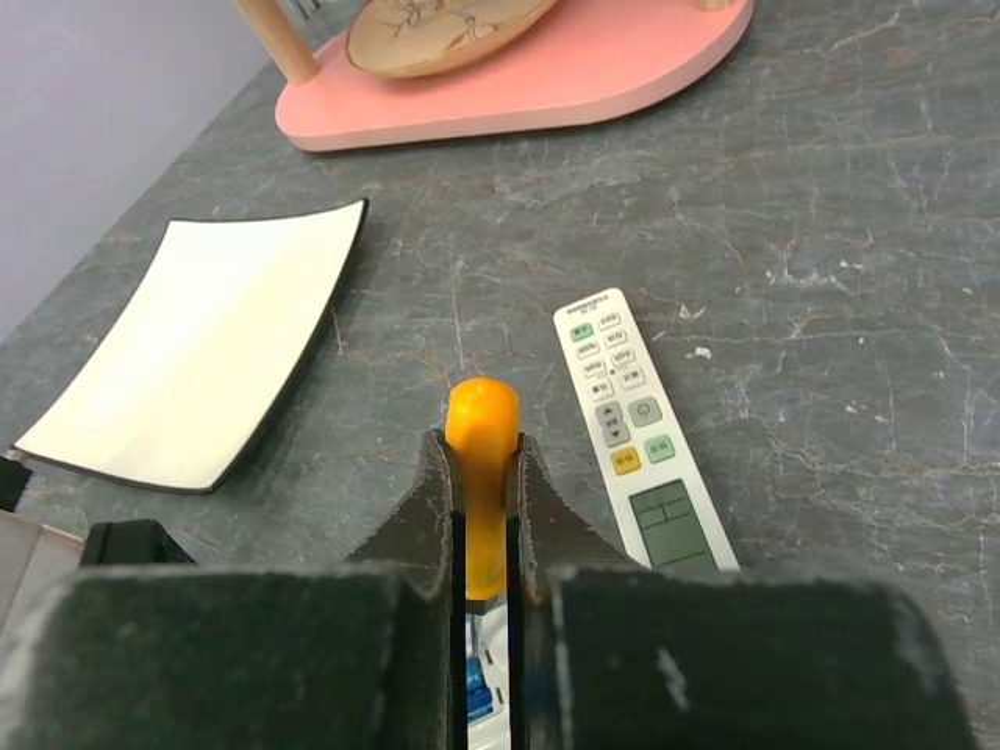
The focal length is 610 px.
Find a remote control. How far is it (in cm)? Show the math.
Location: (672, 530)
Edge pixels: (598, 460), (679, 426)
Apparent size = √((679 - 598)² + (460 - 426)²) = 88 px
Real size ≈ 3.5 cm
Depth = focal length × real size / apparent size = 610 × 3.5 / 88 = 24.3 cm
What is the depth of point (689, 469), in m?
0.230
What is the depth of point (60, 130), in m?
0.612
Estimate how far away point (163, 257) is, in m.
0.484
